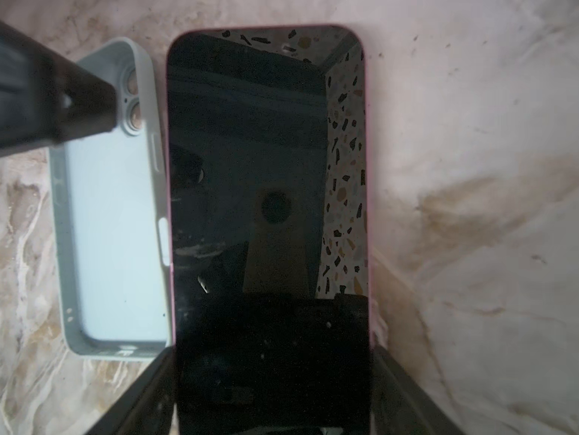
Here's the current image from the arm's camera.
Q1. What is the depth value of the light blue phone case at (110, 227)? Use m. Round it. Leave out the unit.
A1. 0.14

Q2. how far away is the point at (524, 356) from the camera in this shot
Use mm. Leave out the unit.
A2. 90

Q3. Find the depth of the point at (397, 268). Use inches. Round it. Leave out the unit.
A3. 4

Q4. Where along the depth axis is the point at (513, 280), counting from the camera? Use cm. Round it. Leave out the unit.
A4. 9

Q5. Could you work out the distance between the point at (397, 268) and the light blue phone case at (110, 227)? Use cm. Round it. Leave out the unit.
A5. 15

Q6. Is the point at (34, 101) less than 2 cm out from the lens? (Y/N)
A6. N

